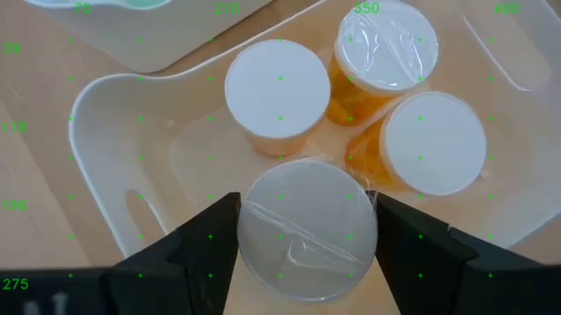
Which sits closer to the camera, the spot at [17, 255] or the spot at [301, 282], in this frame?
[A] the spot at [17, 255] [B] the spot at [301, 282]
B
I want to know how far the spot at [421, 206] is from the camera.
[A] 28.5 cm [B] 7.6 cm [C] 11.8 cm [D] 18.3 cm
D
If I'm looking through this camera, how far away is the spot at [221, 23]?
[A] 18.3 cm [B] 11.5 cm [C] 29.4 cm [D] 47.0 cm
A
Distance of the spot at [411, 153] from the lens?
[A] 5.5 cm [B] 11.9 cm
B
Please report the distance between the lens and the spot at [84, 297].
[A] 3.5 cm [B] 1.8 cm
A
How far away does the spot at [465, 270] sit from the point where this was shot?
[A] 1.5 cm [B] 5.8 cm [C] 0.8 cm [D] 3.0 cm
B
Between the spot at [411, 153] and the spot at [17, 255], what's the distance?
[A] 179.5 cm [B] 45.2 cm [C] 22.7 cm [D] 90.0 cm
C
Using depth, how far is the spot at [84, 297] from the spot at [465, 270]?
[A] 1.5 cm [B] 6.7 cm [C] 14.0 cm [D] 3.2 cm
B
